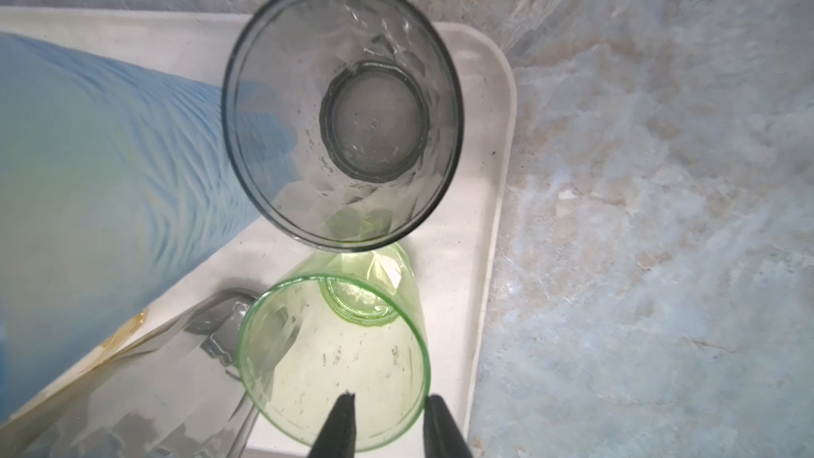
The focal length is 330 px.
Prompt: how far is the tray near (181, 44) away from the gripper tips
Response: Around 195 mm to the tray near (181, 44).

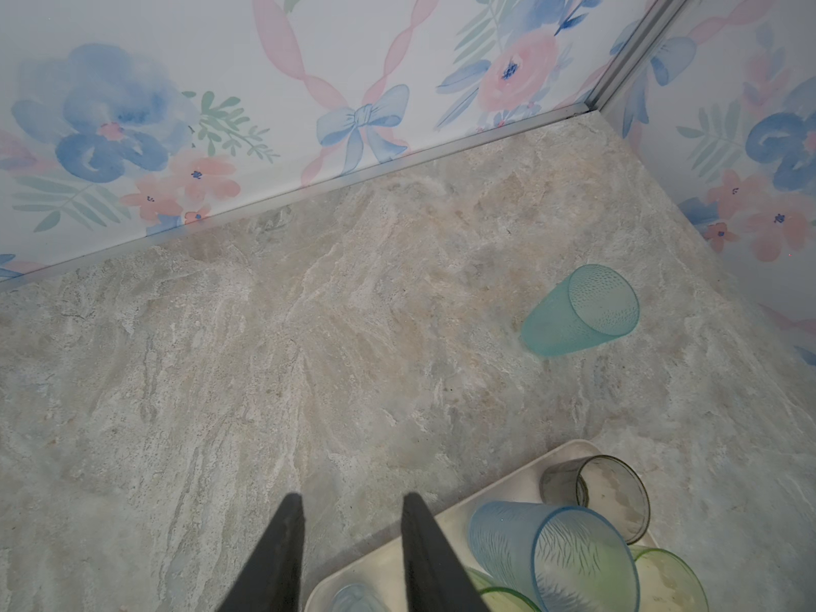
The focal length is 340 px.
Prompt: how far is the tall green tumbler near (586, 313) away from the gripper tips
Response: Around 365 mm to the tall green tumbler near (586, 313).

